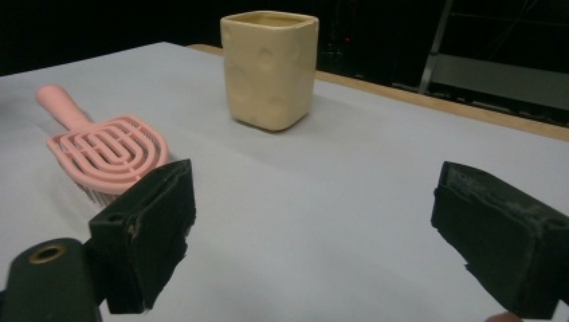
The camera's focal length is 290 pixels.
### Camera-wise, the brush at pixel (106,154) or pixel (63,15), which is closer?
brush at pixel (106,154)

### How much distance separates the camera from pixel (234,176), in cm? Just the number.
26.1

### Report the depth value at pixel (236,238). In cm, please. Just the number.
20.4

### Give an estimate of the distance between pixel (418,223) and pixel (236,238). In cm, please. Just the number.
13.4

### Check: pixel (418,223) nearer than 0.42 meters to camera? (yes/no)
Yes

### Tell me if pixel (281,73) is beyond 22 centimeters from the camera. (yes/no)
Yes

